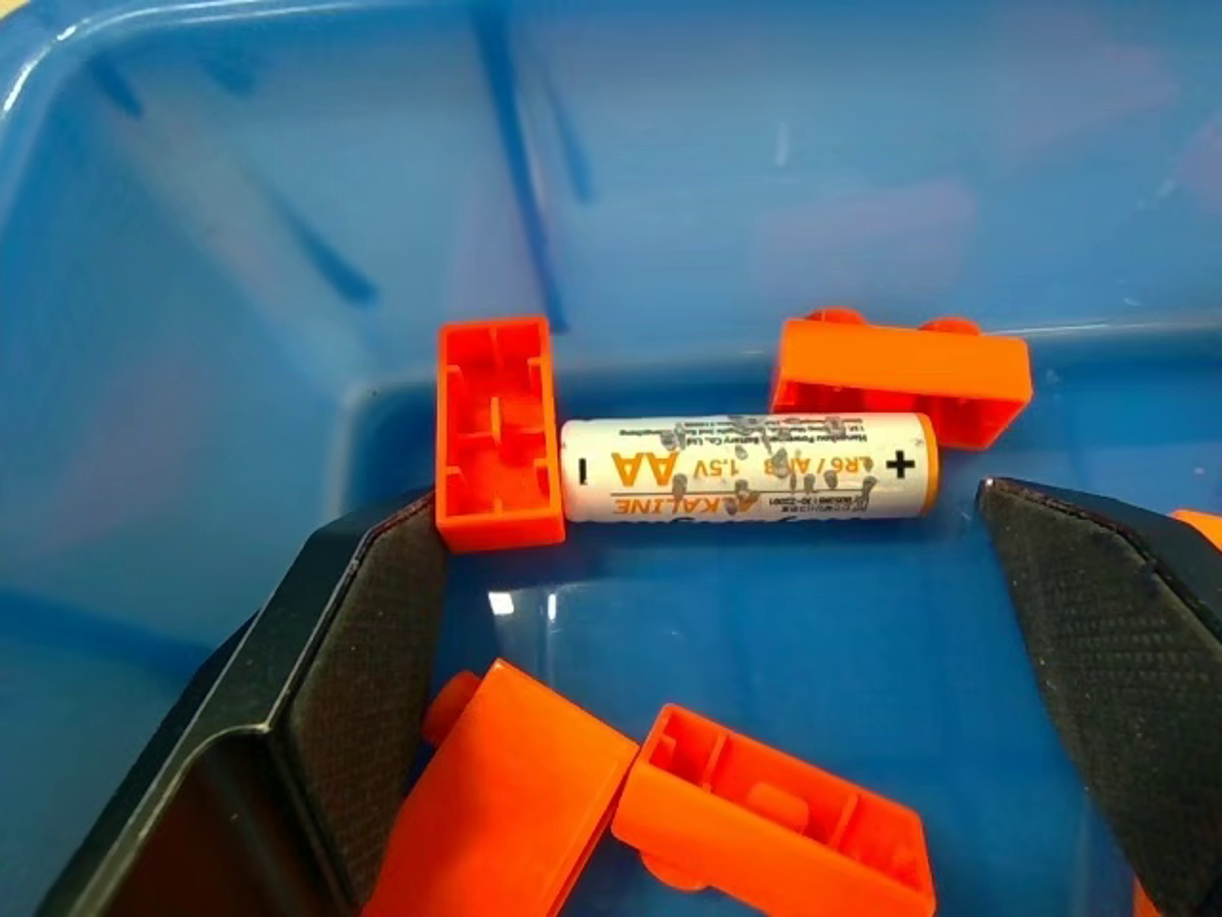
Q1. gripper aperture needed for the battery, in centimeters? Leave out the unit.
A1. 1.5

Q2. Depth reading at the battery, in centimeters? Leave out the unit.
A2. 10.5

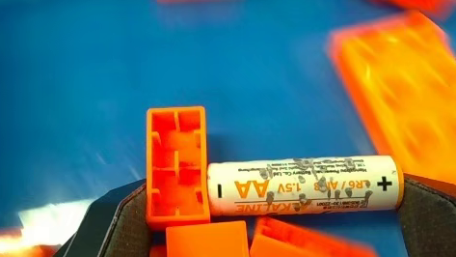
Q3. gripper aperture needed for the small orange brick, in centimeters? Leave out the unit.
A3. 1.5

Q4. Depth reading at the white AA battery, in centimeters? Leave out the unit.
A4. 10.0

